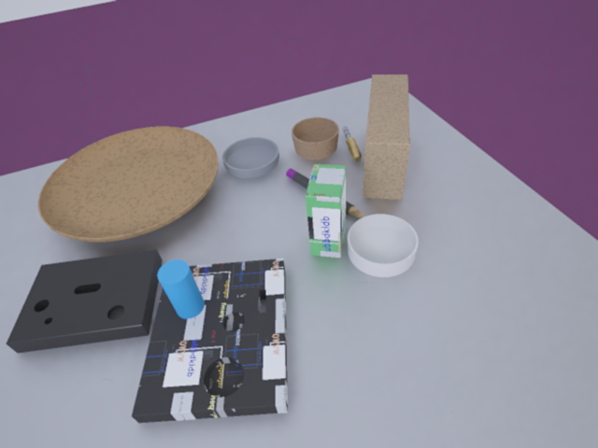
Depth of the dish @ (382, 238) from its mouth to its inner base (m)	0.014
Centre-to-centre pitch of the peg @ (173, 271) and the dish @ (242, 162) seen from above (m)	0.207
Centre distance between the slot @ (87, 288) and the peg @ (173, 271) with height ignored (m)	0.094
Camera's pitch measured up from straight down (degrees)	45
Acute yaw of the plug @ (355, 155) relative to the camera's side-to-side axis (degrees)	82
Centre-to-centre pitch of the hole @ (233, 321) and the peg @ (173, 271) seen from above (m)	0.039
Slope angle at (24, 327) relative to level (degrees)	0
